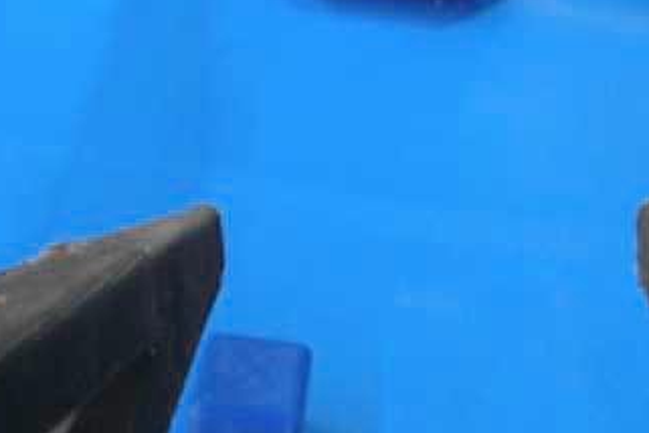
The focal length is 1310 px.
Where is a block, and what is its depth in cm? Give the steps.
Pixel: (247, 415)
Edges: (195, 409), (302, 421)
Span in pixels = √((302 - 195)² + (421 - 409)²) = 108 px
Real span ≈ 3.6 cm
Distance = focal length · real span / span in pixels = 1310 · 3.6 / 108 = 43.7 cm
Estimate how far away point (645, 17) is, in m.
0.772
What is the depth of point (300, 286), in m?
0.559
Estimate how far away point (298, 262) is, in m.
0.570
